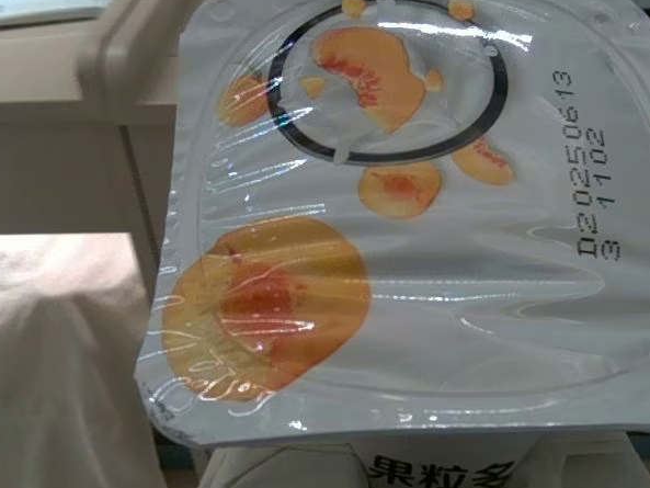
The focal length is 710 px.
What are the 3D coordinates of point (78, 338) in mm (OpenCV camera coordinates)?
(-250, 96, 722)

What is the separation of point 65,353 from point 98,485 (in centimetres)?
14.6

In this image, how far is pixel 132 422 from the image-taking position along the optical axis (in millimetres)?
751

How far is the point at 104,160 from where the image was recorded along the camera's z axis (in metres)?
0.470

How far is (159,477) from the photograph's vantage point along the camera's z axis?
0.770 m

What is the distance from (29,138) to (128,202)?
0.073 metres

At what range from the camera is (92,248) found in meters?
0.776

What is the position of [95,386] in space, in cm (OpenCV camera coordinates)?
(-23.7, 14.7, 73.2)

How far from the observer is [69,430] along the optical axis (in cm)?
73.8

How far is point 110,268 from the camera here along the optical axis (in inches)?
29.70

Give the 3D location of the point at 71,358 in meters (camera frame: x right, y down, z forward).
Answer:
(-0.258, 0.116, 0.724)

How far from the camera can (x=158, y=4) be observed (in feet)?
1.625

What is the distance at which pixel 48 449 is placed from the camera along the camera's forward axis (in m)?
0.750

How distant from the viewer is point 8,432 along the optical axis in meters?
0.757
